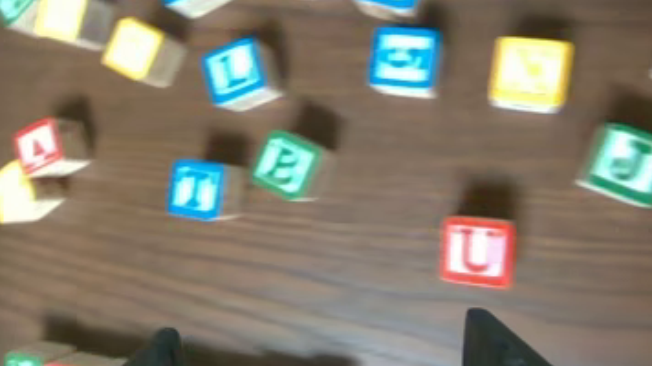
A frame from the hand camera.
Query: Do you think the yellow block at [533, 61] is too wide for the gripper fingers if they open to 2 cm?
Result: yes
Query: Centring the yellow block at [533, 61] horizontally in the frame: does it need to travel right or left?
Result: left
